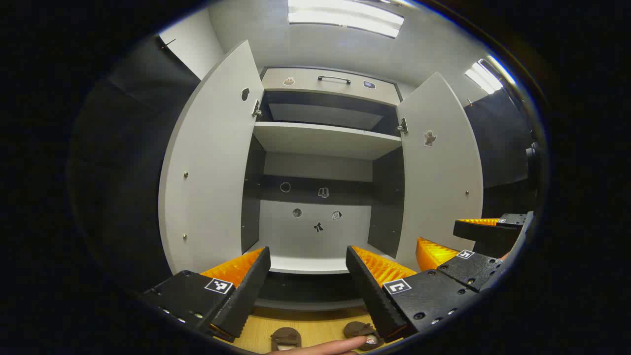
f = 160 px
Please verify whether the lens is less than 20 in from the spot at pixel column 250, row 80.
yes
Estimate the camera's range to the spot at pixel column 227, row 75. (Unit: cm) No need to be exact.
about 20 cm
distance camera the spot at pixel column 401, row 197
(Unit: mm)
about 453 mm
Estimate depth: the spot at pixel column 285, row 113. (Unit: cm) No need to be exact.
about 60 cm
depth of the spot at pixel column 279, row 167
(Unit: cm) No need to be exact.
about 67 cm
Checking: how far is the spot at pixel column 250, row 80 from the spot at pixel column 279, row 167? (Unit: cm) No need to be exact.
about 43 cm
